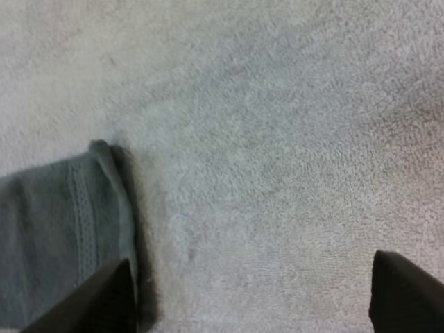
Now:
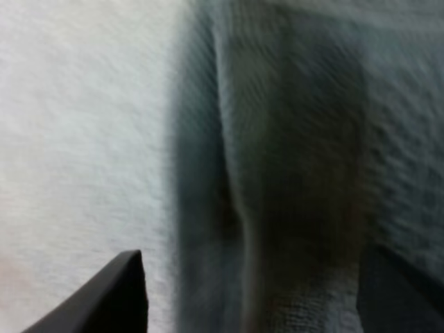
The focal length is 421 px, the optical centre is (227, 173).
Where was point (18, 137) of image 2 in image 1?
out of view
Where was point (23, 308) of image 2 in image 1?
out of view
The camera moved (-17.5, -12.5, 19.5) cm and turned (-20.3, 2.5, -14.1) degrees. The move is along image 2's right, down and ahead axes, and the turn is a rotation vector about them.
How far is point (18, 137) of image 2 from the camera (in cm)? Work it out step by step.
Match in image 1: out of view, so can't triangulate
Depth by eye ≈ 26.7 cm
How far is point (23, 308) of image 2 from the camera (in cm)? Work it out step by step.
Match in image 1: out of view, so can't triangulate
Depth by eye ≈ 33.1 cm
